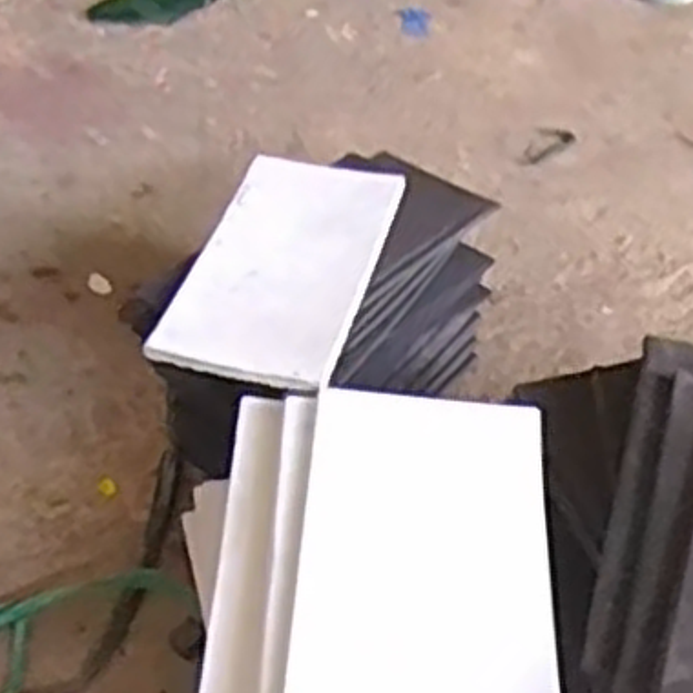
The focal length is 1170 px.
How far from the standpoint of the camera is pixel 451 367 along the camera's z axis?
108.7cm

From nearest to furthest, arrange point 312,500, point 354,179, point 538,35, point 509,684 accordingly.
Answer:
point 509,684 → point 312,500 → point 354,179 → point 538,35

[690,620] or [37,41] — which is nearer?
[690,620]

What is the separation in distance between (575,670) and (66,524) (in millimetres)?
452

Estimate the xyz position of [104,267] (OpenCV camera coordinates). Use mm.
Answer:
(-243, -79, 1170)

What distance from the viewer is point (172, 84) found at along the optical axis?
1.390 metres

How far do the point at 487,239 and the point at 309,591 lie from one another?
0.643m

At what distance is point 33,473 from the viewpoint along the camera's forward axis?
100.1 cm

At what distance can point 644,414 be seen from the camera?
2.747 ft

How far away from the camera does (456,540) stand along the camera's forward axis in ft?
2.451

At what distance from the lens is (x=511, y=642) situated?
2.285ft

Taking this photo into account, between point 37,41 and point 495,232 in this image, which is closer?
point 495,232

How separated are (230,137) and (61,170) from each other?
0.200 metres

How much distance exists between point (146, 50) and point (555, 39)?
54.0 centimetres

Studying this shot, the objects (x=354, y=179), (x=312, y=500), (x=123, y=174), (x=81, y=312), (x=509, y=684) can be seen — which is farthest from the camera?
(x=123, y=174)

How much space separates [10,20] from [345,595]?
100.4 centimetres

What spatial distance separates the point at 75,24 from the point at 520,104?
1.839ft

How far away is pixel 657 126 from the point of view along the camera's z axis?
4.762 ft

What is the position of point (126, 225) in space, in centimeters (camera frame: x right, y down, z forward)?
(-22.8, -12.5, 120.9)

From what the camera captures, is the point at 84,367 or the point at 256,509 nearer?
the point at 256,509

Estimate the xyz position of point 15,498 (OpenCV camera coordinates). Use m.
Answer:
(-0.280, 0.129, 0.982)

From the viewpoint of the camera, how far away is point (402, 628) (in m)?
0.702

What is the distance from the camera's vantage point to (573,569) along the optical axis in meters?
0.731
